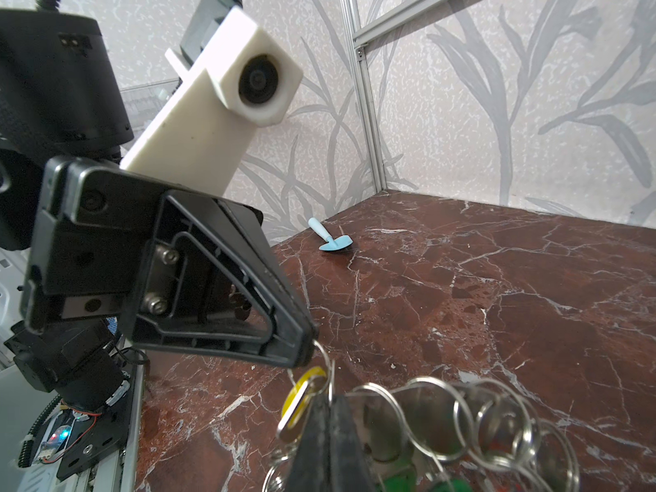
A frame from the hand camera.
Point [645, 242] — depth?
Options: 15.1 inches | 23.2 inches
15.1 inches

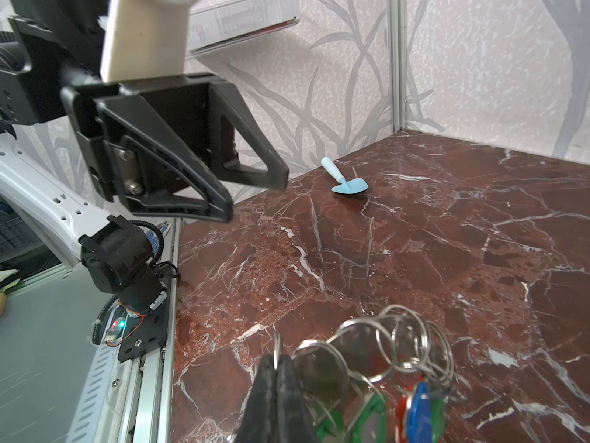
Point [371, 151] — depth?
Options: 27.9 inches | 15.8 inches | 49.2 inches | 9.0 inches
27.9 inches

